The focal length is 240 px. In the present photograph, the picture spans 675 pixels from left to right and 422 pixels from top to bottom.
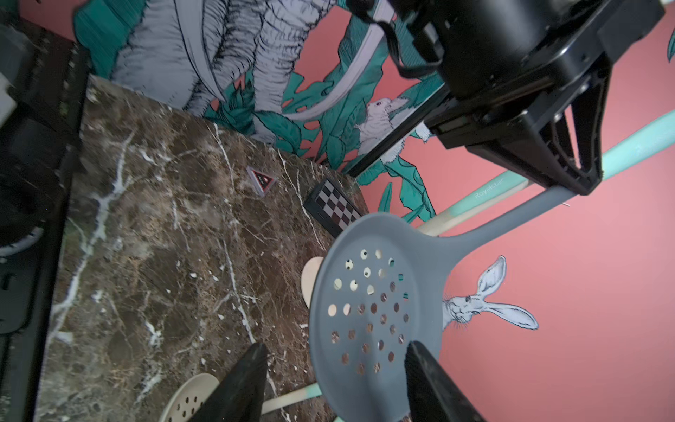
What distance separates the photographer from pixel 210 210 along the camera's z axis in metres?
0.408

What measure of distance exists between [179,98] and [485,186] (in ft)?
1.927

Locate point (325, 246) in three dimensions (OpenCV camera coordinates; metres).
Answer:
(-0.022, 0.067, 0.576)

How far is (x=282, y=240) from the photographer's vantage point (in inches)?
19.30

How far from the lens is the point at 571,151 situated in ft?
0.454

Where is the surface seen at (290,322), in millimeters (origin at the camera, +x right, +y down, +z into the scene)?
(-76, 172, 414)

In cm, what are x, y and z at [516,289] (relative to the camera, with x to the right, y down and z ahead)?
(44.8, 16.6, 58.0)

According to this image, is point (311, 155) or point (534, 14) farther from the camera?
point (311, 155)

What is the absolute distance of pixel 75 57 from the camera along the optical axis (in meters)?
0.366

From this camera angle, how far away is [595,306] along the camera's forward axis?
1.624 feet

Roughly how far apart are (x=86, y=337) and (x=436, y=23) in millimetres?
393

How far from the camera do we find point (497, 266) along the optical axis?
610 mm

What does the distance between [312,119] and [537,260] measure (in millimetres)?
652

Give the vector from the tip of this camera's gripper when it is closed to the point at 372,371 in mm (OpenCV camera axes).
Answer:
(21, 30, 37)

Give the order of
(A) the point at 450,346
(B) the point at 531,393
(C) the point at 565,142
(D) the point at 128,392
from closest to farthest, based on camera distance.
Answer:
(C) the point at 565,142
(D) the point at 128,392
(B) the point at 531,393
(A) the point at 450,346

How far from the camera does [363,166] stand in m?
0.890

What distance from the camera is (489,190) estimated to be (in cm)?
29.0

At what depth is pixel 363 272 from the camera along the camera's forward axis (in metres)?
0.131

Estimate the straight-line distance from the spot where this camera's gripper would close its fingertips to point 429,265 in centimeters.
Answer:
8.9

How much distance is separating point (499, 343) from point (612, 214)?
0.358 m

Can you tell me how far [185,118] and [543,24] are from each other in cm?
53.3

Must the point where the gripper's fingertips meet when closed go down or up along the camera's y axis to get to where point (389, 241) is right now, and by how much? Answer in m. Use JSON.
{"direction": "up", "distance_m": 0.037}

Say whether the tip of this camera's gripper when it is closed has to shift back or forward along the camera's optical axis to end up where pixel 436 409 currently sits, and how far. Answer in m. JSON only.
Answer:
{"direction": "back", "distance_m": 0.028}

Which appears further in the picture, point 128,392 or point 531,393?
point 531,393

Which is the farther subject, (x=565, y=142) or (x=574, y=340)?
(x=574, y=340)

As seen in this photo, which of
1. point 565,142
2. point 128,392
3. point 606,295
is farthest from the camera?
point 606,295

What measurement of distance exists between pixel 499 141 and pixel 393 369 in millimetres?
141
